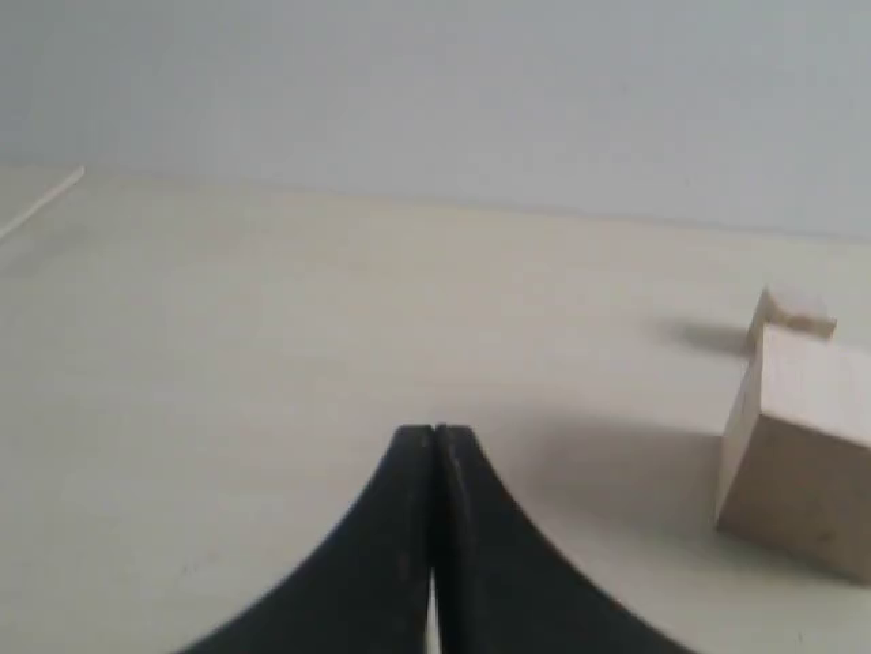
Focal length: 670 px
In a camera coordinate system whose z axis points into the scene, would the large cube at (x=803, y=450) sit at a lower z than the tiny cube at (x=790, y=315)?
Yes.

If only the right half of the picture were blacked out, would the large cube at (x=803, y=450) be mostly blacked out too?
Yes.

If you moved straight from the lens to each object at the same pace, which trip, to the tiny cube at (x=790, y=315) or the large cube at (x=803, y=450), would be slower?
The tiny cube.

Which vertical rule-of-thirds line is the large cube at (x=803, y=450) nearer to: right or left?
Right.

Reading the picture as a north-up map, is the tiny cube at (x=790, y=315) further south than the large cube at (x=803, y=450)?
No.

